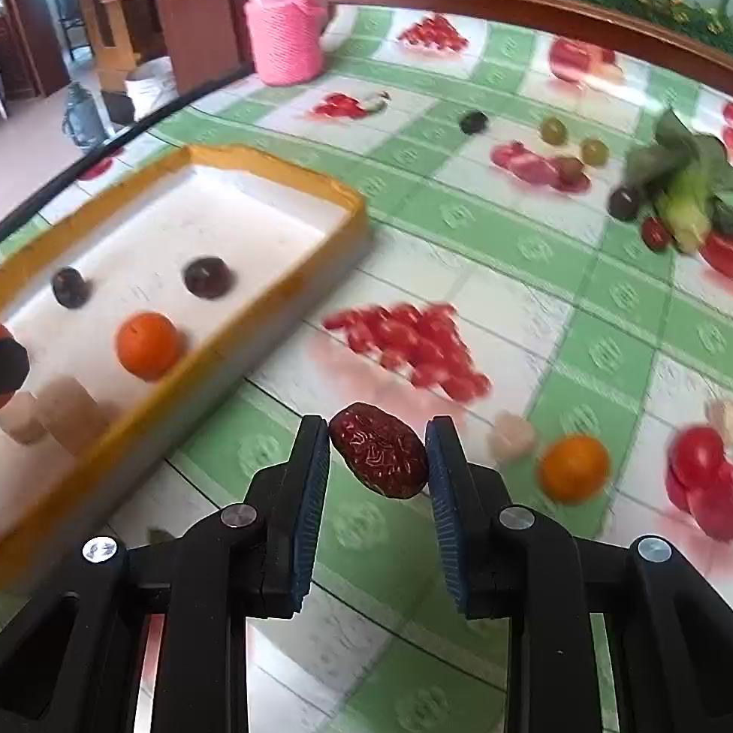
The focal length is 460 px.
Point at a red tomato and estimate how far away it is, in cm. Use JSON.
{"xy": [696, 456], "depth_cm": 16.7}
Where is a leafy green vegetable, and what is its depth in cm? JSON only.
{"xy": [687, 192], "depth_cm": 27.2}
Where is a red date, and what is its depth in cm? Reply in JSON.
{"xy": [379, 459], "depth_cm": 11.3}
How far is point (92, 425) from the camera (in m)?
0.194
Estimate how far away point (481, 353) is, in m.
0.235
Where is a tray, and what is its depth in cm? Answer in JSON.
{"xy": [300, 290], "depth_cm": 22.7}
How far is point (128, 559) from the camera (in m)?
0.066
